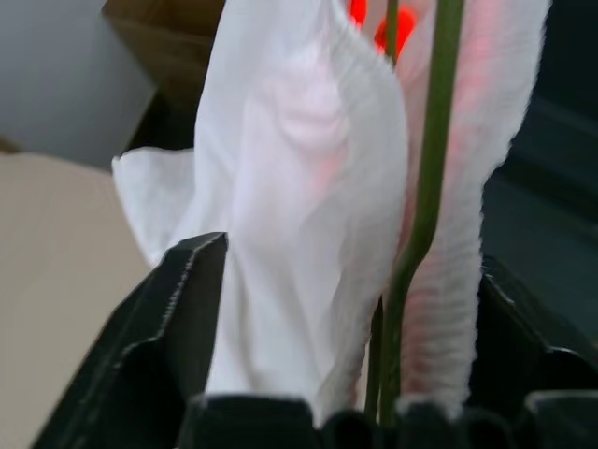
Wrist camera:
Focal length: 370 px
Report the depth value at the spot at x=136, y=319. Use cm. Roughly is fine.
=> 6
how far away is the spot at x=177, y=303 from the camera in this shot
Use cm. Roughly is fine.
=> 7
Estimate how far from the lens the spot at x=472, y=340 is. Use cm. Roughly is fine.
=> 7
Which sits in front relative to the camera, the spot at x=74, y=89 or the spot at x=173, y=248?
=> spot at x=173, y=248
